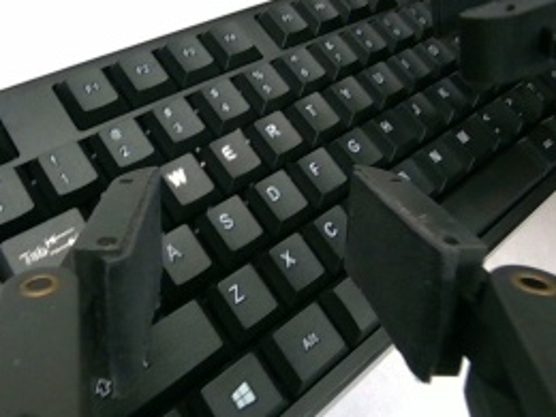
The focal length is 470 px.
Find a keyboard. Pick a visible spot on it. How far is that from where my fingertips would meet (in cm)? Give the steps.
Where the fingertips would meet: at (257, 202), depth ≈ 11.4 cm
Keyboard: at (306, 88), depth ≈ 17.2 cm
Ahead = object depth - fingertip depth = 17.2 - 11.4 = 5.8 cm
Right of the fingertips ≈ 2.3 cm
Down from the fingertips ≈ -3.8 cm
Distance = √(ahead² + right² + down²) = √(5.8² + 2.3² + (-3.8)²) = 7.3 cm
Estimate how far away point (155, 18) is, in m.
0.201
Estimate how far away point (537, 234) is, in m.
0.190
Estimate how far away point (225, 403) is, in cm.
11.4
